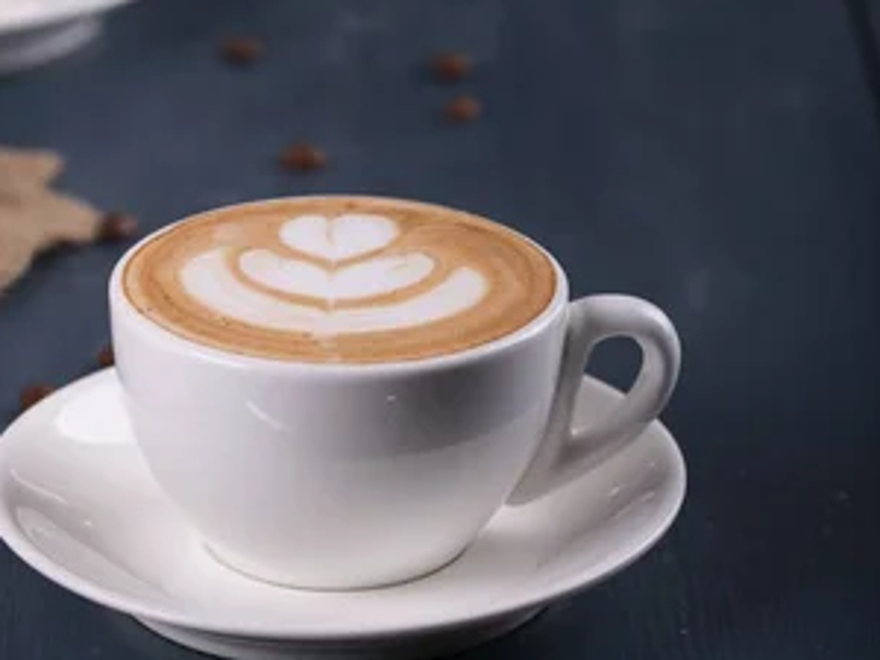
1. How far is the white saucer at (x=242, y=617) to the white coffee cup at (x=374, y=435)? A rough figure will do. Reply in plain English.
Close to 46 mm.
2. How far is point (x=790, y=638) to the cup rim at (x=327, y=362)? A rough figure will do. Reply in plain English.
Close to 123 mm.
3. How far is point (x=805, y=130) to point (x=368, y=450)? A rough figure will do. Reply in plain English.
Close to 350 mm.
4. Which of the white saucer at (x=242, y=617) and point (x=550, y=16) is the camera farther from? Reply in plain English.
That's point (x=550, y=16).
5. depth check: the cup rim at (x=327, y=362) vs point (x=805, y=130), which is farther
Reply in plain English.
That's point (x=805, y=130).
